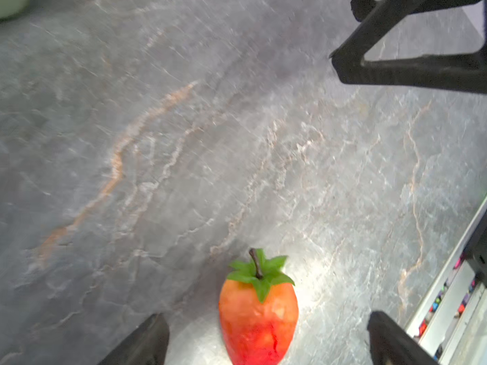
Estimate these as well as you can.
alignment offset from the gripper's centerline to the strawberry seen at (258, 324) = left: 0.1 inches / down: 1.6 inches
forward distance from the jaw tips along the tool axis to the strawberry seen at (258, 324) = 1.2 inches
